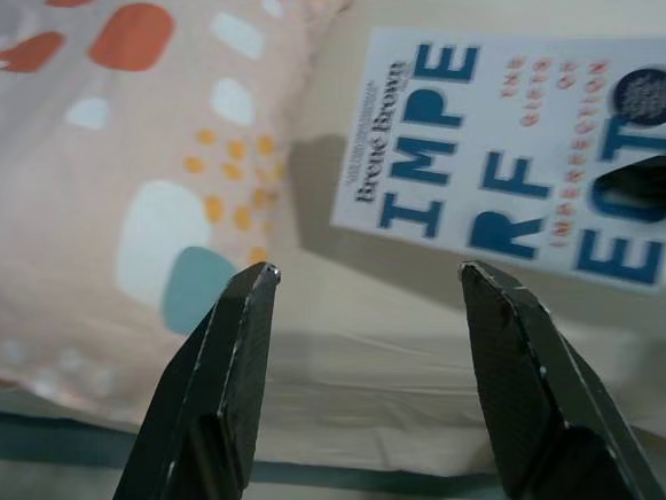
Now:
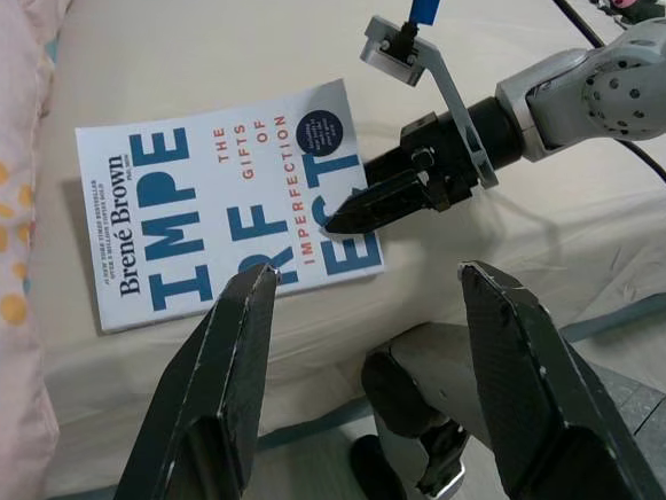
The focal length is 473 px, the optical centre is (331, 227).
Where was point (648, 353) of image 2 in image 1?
out of view
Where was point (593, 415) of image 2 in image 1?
on the gripper
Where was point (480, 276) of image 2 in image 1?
on the gripper
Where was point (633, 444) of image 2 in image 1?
on the gripper
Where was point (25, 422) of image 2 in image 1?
hidden
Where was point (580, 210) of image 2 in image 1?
out of view
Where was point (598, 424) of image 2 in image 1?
on the gripper
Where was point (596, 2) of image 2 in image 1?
out of view
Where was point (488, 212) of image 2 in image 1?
out of view
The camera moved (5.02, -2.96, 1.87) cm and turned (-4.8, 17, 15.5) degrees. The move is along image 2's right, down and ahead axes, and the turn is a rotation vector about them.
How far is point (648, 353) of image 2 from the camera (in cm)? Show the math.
Same point in image 1: out of view, so can't triangulate
Depth by eye ≈ 85.3 cm
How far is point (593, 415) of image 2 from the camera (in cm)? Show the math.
Same point in image 1: it moves with the camera, so can't triangulate
Depth by eye ≈ 6.8 cm
